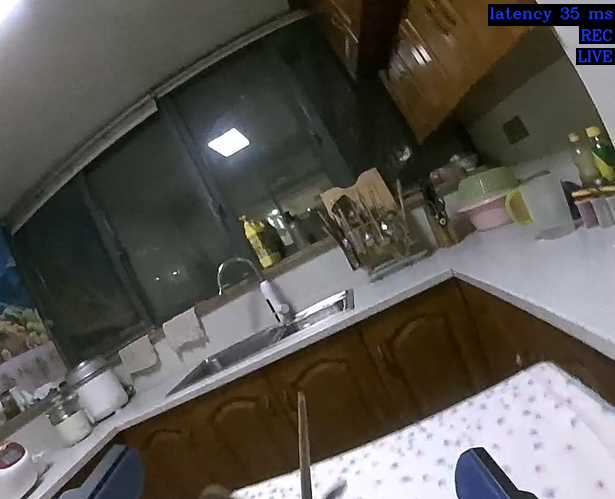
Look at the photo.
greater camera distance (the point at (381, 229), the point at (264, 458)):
the point at (381, 229)
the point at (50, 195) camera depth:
7 ft
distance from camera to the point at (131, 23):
5 ft
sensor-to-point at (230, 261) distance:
6 ft
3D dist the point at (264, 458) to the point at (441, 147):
5 ft
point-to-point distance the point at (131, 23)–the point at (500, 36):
5 ft
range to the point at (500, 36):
2 ft
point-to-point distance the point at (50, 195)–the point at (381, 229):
6 ft
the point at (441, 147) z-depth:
6 ft
